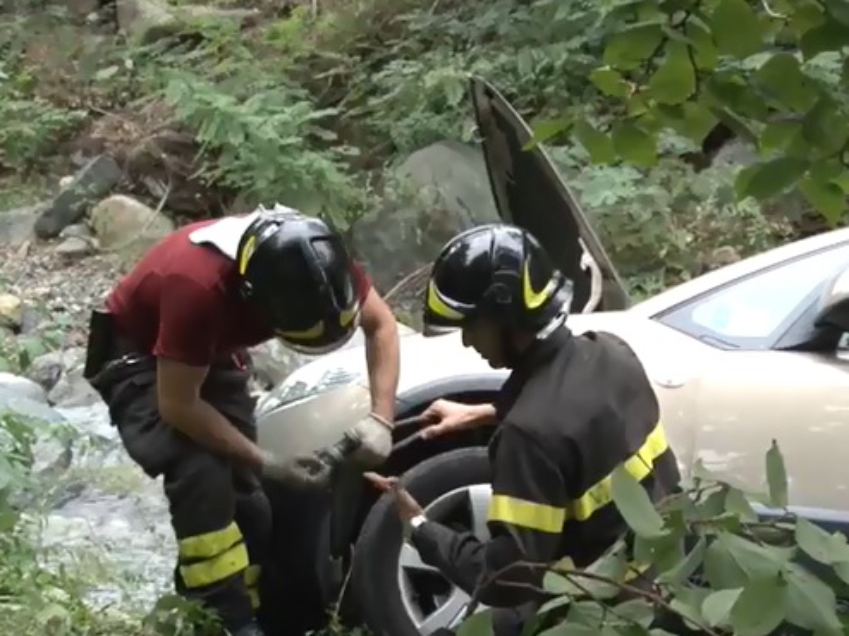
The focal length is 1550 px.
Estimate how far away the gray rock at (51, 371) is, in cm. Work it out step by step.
Edges: (34, 381), (80, 346)
Real size ~ 33.2 cm
Apparent size = sqrt((80 - 34)**2 + (381 - 346)**2) = 58 px
Distance = focal length * real size / apparent size = 1550 * 33.2 / 58 = 887.2 cm
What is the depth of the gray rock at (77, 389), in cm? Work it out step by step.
Edges: (48, 398), (101, 398)
Real size ~ 29.3 cm
Apparent size = 101 - 48 = 53 px
Distance = focal length * real size / apparent size = 1550 * 29.3 / 53 = 856.9 cm
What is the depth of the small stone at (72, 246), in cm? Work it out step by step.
Edges: (54, 248), (95, 248)
Real size ~ 30.2 cm
Apparent size = 95 - 54 = 41 px
Distance = focal length * real size / apparent size = 1550 * 30.2 / 41 = 1141.7 cm
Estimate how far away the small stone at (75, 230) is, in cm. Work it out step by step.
Edges: (58, 234), (92, 234)
Real size ~ 25.3 cm
Apparent size = 92 - 58 = 34 px
Distance = focal length * real size / apparent size = 1550 * 25.3 / 34 = 1153.4 cm
